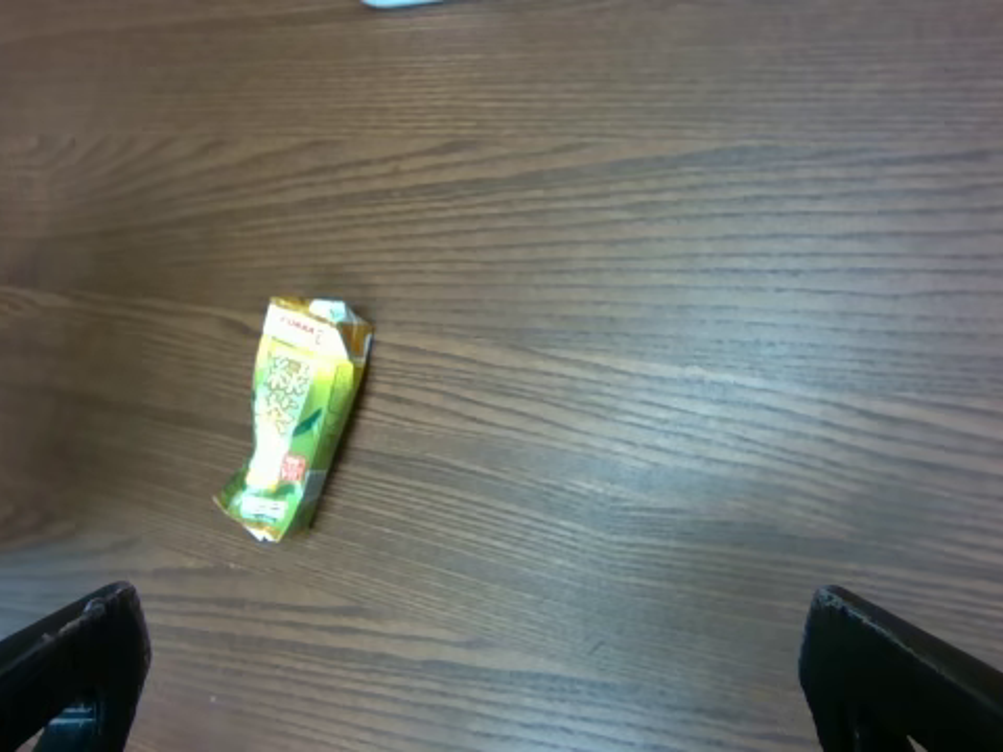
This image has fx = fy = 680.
> width check, the packet vs 7.9 centimeters: is it wider
Nope
> How much length does the packet have? [cm]
14.0 centimeters
